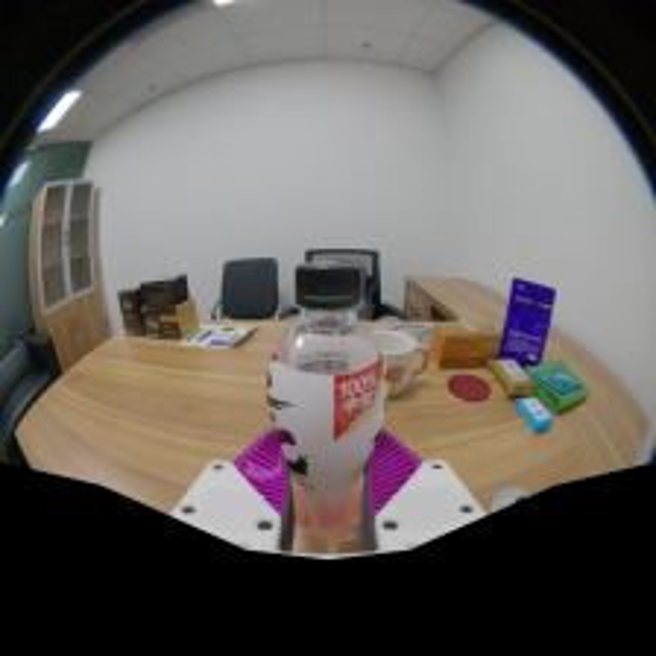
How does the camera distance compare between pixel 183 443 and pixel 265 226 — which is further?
pixel 265 226

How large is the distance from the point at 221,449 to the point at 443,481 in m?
0.299

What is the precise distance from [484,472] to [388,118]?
201.7 centimetres

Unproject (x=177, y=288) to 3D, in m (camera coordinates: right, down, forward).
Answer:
(-0.392, -0.100, 0.576)

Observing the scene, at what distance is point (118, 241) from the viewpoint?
162.6 cm

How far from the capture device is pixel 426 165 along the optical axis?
4.778ft

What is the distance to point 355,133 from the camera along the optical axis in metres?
1.391

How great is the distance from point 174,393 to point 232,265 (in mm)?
1280

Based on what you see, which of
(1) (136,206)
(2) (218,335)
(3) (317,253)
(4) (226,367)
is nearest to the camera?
(4) (226,367)

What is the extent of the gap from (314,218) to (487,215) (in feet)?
3.650

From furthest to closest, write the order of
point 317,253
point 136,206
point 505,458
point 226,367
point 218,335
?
point 136,206 > point 317,253 > point 218,335 > point 226,367 > point 505,458

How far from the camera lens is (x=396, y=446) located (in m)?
0.116

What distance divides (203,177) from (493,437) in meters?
2.110

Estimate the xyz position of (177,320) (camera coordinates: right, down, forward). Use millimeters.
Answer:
(-396, -17, 588)

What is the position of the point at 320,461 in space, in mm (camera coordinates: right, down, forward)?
(-4, 60, 103)

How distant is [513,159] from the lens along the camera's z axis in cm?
76.6

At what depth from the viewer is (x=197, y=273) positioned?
1759mm

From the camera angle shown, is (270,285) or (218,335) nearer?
(218,335)

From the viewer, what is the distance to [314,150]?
1.449 metres

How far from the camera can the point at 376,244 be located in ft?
5.519

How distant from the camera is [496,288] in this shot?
115.8cm

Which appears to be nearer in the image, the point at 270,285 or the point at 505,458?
the point at 505,458

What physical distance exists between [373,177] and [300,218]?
58.3 centimetres
